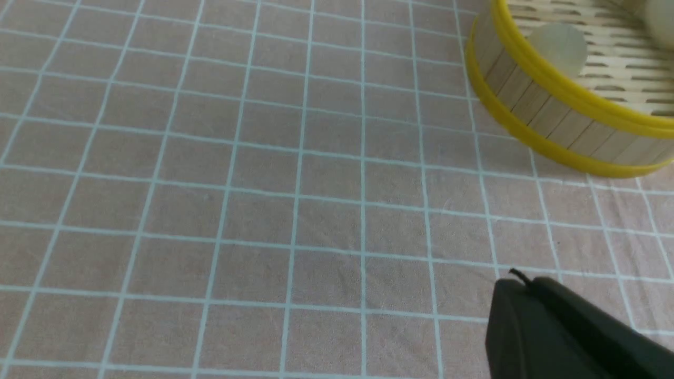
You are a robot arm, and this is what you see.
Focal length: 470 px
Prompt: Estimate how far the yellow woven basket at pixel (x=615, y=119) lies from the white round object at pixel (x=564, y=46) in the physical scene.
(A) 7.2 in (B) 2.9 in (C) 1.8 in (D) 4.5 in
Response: B

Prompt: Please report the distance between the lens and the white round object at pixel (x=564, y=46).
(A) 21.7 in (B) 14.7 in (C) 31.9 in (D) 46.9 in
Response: B

